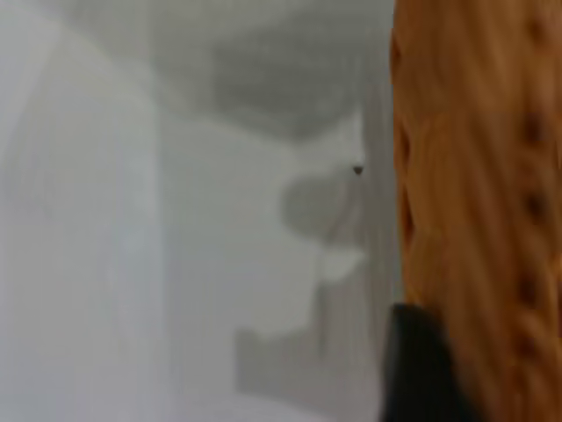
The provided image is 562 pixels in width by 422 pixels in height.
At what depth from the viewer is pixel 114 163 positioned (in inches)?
10.11

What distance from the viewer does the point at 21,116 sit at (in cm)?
25.9

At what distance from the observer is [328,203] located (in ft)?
0.795

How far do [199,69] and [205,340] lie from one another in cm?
12.6

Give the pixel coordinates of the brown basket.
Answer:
(474, 175)

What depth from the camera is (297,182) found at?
0.803ft

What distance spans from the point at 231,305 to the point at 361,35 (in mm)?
135

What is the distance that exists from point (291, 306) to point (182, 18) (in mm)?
143

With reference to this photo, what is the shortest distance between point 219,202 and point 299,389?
93mm

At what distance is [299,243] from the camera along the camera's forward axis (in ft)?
0.801

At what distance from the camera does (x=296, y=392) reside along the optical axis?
243 mm

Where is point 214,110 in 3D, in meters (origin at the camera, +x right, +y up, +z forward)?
(-0.034, 0.050, 0.251)

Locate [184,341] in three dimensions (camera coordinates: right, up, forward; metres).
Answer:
(-0.047, -0.058, 0.250)

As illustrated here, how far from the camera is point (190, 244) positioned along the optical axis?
25.2 cm

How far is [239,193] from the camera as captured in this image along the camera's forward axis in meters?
0.249
